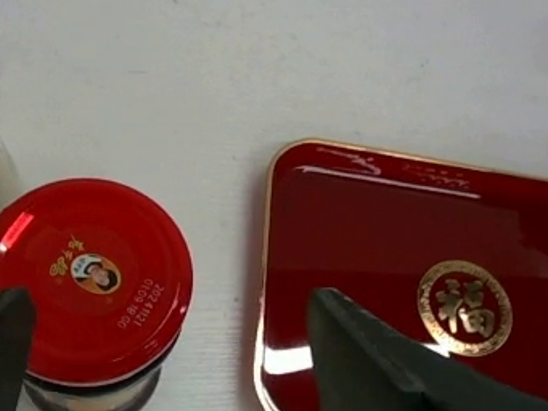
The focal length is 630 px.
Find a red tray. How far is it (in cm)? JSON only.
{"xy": [537, 281], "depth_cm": 36.0}
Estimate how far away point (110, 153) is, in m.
0.360
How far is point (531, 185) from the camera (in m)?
0.371
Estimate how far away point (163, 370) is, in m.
0.314
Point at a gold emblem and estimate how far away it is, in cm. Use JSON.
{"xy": [465, 309], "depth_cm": 34.7}
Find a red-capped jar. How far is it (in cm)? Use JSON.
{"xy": [100, 257], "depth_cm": 18.9}
